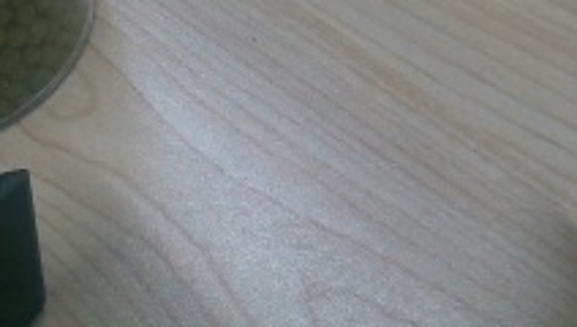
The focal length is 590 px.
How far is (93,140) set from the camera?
0.093m

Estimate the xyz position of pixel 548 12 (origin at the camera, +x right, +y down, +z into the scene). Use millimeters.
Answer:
(46, -27, 106)

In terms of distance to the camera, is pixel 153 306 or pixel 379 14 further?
pixel 379 14

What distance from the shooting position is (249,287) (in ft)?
0.271

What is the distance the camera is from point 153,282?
0.272ft

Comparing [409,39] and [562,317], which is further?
[409,39]

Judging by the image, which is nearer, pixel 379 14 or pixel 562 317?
pixel 562 317

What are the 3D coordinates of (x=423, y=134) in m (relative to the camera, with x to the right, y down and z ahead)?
(0.021, -0.005, 0.094)

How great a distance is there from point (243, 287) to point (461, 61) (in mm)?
53

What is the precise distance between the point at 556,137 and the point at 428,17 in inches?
1.18

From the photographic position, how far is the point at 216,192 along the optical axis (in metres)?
0.089

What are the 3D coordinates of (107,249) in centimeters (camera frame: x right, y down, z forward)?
(-2.6, 1.2, 8.5)

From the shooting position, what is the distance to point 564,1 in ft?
0.354

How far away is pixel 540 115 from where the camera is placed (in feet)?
0.316

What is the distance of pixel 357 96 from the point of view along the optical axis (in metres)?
0.097

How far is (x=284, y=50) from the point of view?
0.101 m

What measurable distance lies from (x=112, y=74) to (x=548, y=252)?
7.3cm

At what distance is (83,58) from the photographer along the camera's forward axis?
100 millimetres

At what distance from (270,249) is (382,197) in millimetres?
19

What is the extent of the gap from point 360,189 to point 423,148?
0.041 feet
